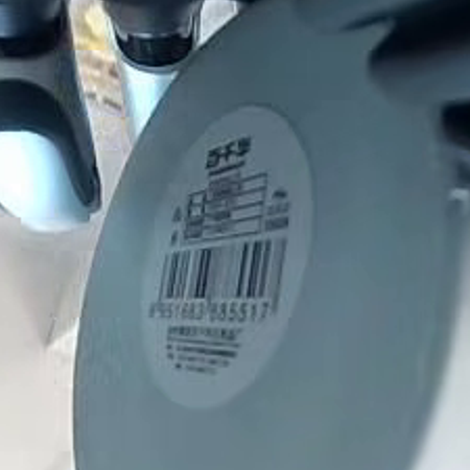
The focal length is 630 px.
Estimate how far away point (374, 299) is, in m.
0.070
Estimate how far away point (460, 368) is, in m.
0.061
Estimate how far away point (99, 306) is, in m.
0.115
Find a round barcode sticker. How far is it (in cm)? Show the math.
Pixel: (224, 268)
Edge pixels: (184, 404), (269, 109)
Apparent span = sqrt((269 - 184)^2 + (404 - 109)^2) = 307 px
Actual span ≈ 4.3 cm
Distance from the camera = focal length * actual span / apparent span = 630 * 4.3 / 307 = 8.8 cm
